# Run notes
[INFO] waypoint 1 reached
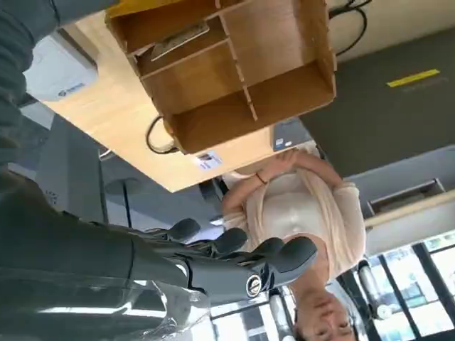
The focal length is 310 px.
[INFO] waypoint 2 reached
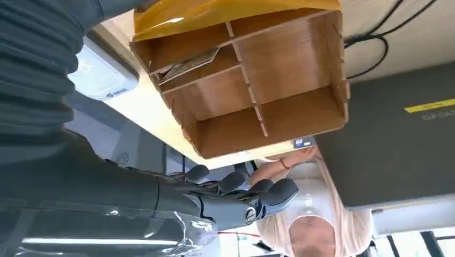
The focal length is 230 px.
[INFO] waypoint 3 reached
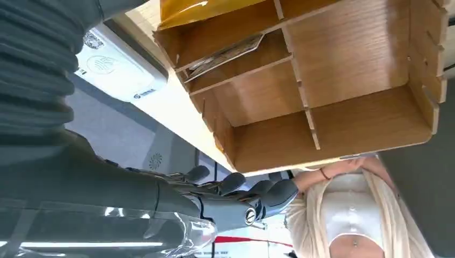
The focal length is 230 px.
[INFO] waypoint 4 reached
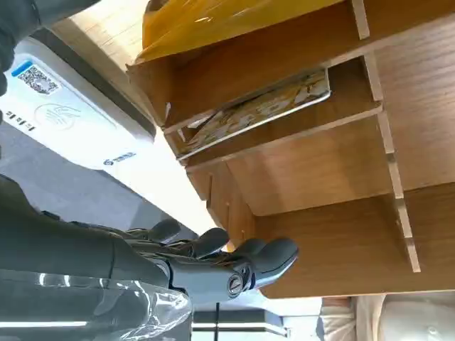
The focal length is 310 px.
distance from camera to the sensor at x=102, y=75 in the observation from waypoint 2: 316 millimeters
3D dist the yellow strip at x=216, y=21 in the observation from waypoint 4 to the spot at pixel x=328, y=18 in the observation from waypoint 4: 51 millimeters
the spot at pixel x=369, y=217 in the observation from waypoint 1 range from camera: 2838 millimeters
